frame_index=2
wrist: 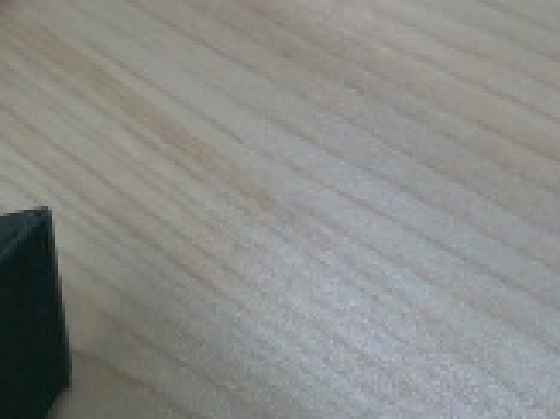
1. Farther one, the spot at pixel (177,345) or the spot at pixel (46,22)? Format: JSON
{"answer": "spot at pixel (46,22)"}
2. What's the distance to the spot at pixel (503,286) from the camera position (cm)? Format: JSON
{"answer_cm": 10.0}
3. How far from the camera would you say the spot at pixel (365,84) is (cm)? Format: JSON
{"answer_cm": 11.6}
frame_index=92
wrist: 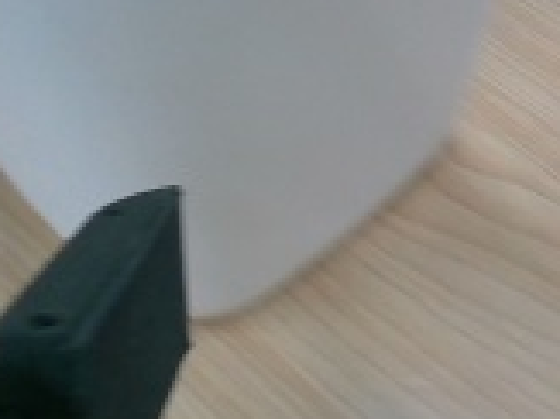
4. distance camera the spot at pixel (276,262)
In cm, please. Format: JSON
{"answer_cm": 16.8}
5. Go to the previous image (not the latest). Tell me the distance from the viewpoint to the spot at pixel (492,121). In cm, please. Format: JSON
{"answer_cm": 11.1}
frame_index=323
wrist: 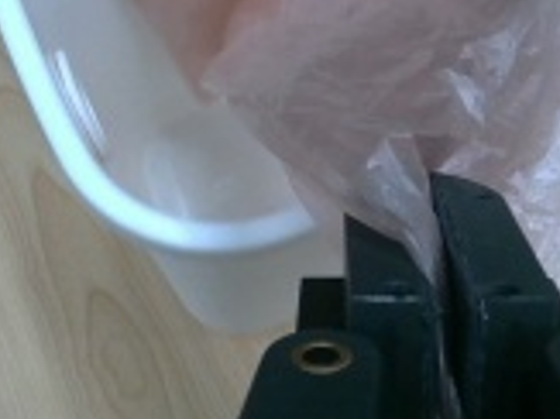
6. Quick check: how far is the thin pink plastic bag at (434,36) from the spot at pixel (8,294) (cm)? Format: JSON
{"answer_cm": 21.5}
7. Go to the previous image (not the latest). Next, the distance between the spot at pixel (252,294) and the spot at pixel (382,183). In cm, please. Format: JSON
{"answer_cm": 4.3}
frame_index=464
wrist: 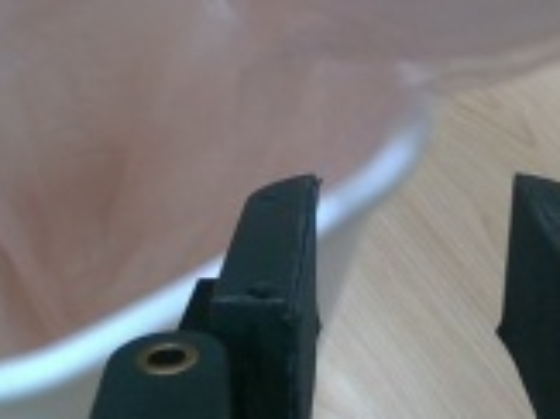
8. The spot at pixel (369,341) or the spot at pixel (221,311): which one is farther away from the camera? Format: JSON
{"answer": "spot at pixel (369,341)"}
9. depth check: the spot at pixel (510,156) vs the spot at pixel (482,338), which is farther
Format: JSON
{"answer": "spot at pixel (510,156)"}
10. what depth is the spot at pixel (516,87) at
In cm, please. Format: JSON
{"answer_cm": 36.7}
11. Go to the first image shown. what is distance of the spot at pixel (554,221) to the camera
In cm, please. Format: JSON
{"answer_cm": 10.3}
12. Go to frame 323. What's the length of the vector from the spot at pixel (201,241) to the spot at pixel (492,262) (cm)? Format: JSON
{"answer_cm": 6.6}
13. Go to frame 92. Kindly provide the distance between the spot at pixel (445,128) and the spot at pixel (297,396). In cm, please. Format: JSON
{"answer_cm": 7.8}
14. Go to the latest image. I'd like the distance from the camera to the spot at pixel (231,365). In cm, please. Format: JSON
{"answer_cm": 7.8}
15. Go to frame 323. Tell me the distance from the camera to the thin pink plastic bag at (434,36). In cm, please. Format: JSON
{"answer_cm": 13.9}
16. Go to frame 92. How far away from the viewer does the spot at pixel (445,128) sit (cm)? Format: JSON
{"answer_cm": 19.1}
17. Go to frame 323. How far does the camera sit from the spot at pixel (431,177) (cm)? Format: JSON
{"answer_cm": 11.2}
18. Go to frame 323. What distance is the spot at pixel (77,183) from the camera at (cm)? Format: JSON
{"answer_cm": 14.5}
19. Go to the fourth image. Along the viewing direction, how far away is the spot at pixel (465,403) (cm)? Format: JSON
{"answer_cm": 28.0}
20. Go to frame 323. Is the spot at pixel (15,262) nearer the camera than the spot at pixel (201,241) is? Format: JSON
{"answer": false}
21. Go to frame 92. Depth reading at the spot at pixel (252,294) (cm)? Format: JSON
{"answer_cm": 17.0}
